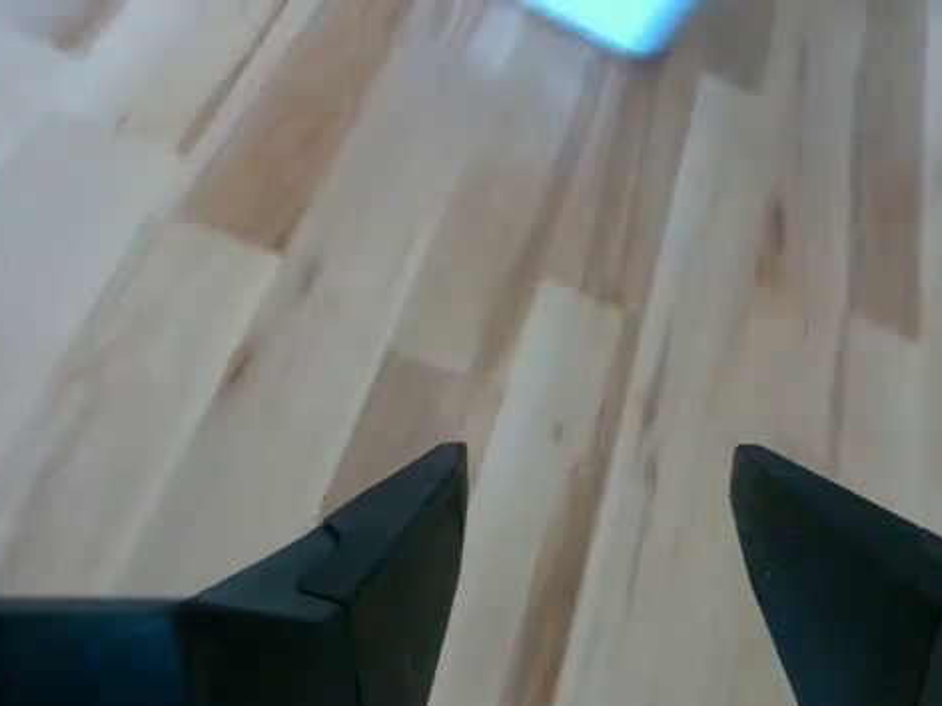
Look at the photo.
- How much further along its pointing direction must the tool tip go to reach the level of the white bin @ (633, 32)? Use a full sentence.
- Only counting the approach direction, the white bin @ (633, 32) is forward of the fingertip plane by 22.5 centimetres.
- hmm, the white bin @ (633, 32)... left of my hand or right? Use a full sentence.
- Relative to my fingers, the white bin @ (633, 32) is on my right.
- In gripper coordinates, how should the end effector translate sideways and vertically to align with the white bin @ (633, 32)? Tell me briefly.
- Shift 2.6 centimetres right and 9.7 centimetres up.
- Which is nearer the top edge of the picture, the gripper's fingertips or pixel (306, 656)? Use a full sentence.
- The gripper's fingertips are nearer the top of the picture than pixel (306, 656).
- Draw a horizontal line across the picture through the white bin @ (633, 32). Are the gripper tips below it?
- Yes.
